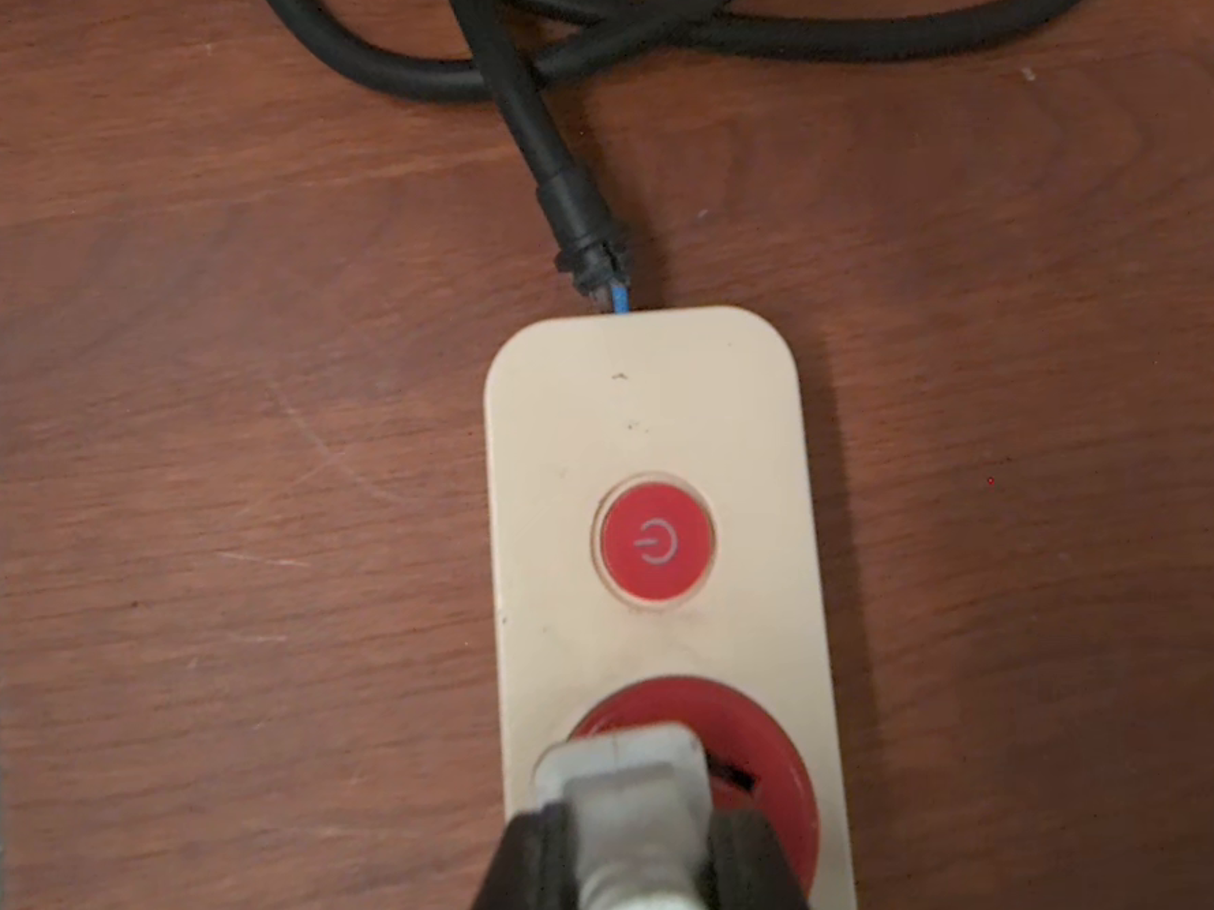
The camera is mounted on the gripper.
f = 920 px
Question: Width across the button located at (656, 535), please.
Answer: 0.6 inches

